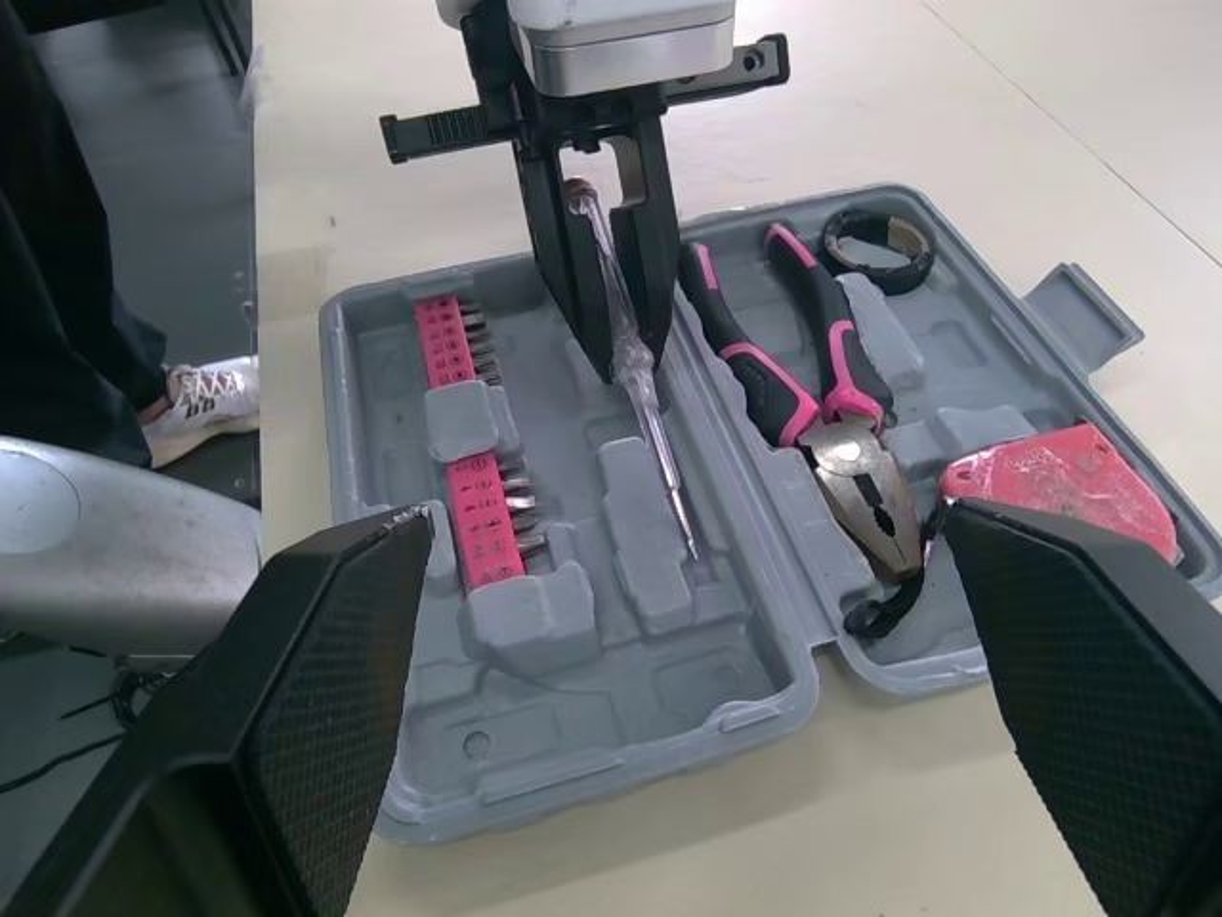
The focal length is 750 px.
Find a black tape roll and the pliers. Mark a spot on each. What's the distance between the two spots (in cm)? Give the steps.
Black tape roll: pixel (875, 228), depth ~ 30.9 cm
Pliers: pixel (860, 476), depth ~ 23.0 cm
Offset across the image ~ 10.6 cm
Depth offset = 30.9 - 23.0 = 7.9 cm
Total distance = sqrt(offset across the image**2 + depth offset**2) = sqrt(10.6**2 + 7.9**2) = 13.2 cm
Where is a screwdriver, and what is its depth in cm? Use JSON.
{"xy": [631, 354], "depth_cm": 23.7}
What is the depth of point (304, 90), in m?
0.41
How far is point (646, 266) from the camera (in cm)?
22.5
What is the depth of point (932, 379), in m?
0.26
